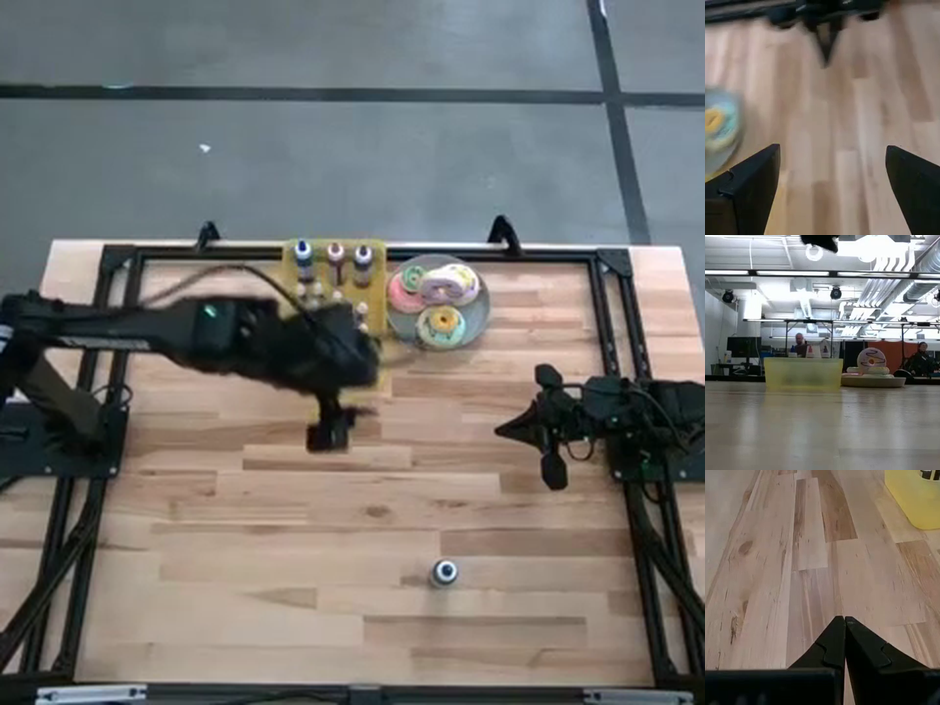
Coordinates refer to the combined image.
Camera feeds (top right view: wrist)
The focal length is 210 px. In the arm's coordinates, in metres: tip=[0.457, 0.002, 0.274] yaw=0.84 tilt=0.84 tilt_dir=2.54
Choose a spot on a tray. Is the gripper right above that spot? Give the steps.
Tray: at (730, 151)
Spot straight below the gripper: (848, 204)
Offset right in the picture: about -0.203 m
Offset up in the picture: about 0.089 m
Picture right, in the arm's axes = (cos(yaw), sin(yaw)) = (cos(0.84), sin(0.84)) = (0.667, 0.745)
Picture up, in the arm's axes = (-sin(yaw), cos(yaw)) = (-0.745, 0.667)
Move = offset right * picture right + offset up * picture up = -0.203 * (0.667, 0.745) + 0.089 * (-0.745, 0.667) = (-0.202, -0.092) m
New position = tip + move = (0.457, 0.002) + (-0.202, -0.092) = (0.255, -0.090) m
Length of the move = sqrt((-0.202)^2 + (-0.092)^2) = 0.222 m
Lined up (within 0.02 m)? 0.222 >= 0.02, so no
